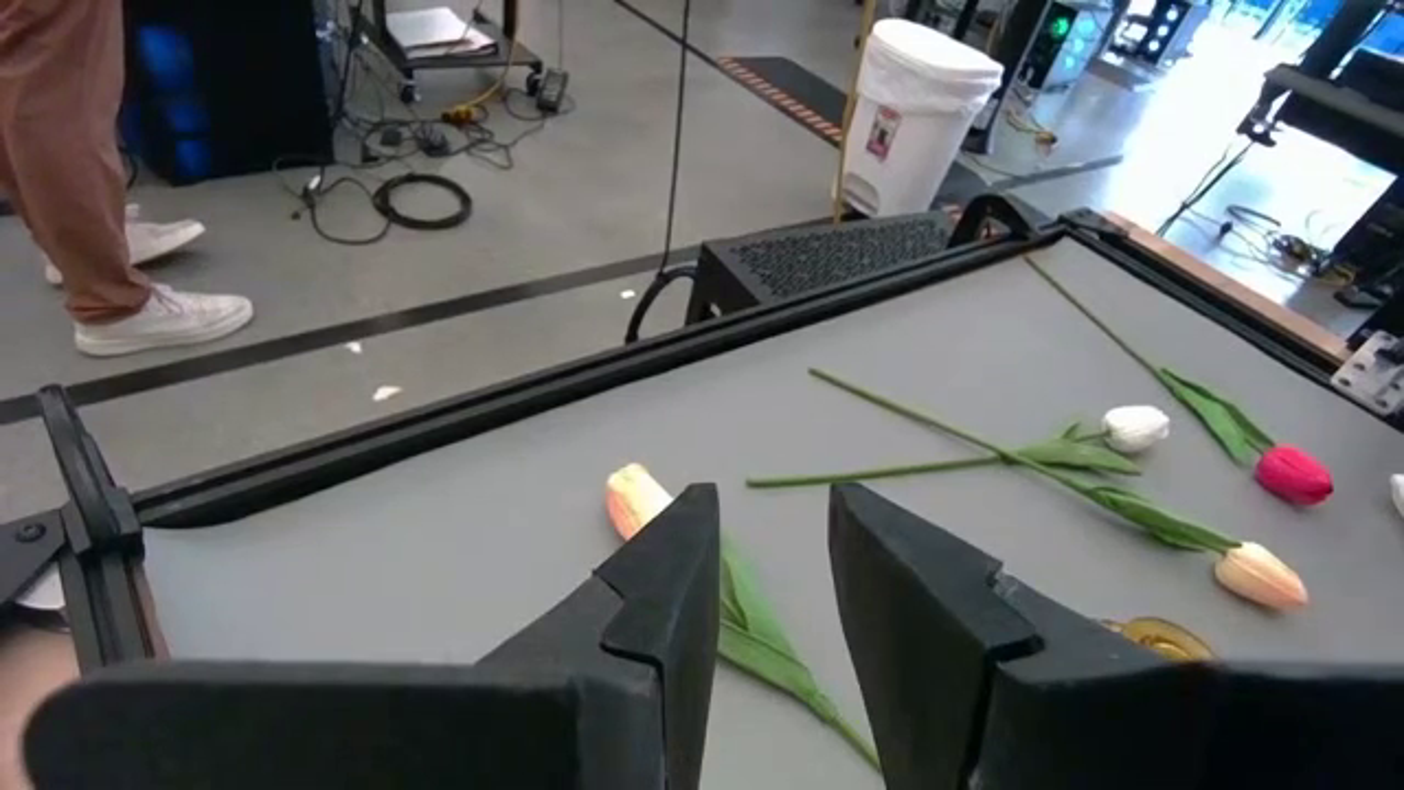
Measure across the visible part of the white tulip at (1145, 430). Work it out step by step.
Physical size ≈ 4.6 cm
Edge pixels: (1106, 430), (1168, 430)
Size in the image = 1168 - 1106 = 62 px
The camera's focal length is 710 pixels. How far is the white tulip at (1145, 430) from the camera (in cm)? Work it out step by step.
Distance = focal length * physical size / size in the image = 710 * 4.6 / 62 = 52.7 cm
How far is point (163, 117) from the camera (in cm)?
182.4
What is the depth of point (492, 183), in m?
2.252
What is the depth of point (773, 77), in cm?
343.2
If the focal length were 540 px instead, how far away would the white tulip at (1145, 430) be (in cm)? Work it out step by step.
Distance = focal length * physical size / size in the image = 540 * 4.6 / 62 = 40.1 cm
